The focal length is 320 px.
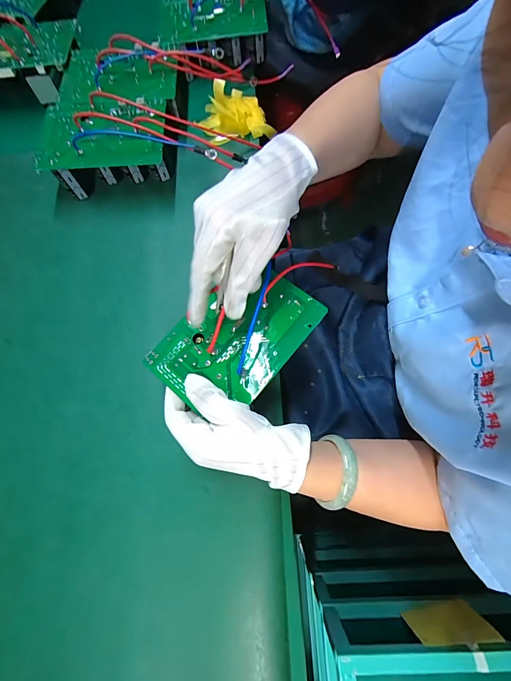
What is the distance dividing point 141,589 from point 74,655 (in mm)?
79

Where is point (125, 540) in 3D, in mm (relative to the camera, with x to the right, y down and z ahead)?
(-130, 201, 319)

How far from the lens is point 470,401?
0.239 m

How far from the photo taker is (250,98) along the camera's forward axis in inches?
18.79

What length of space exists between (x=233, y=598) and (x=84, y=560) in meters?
0.152

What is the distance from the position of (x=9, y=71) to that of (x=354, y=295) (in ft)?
1.872

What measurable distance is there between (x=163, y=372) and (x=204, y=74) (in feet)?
1.423

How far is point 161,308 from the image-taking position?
0.393 meters

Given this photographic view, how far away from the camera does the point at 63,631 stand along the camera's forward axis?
0.300 meters

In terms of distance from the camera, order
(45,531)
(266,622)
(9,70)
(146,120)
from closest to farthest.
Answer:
(266,622) < (45,531) < (146,120) < (9,70)

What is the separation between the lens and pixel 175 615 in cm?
29.7

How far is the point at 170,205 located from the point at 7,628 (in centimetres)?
49.4

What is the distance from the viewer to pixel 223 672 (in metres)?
0.284

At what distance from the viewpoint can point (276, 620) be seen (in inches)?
11.48

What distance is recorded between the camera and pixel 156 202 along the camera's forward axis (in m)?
0.441

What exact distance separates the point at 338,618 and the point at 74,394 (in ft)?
1.643

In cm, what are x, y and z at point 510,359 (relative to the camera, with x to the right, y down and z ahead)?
(17.0, 1.3, 21.2)

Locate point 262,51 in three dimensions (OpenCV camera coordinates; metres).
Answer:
(0.010, -0.456, 0.502)

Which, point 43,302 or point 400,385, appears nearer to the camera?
point 400,385

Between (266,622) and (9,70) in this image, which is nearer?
(266,622)

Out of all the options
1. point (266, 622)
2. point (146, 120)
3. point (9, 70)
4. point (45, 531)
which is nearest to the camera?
point (266, 622)

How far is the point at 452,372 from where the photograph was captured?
0.262m
